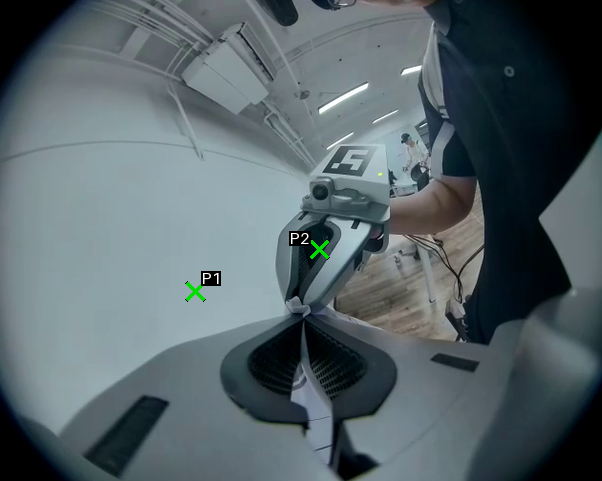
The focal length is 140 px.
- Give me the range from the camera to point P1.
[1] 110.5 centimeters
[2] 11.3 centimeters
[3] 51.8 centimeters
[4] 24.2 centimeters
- [3]
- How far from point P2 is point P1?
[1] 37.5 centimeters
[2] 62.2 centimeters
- [2]
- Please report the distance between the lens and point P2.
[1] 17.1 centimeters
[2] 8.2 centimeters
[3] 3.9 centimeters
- [1]
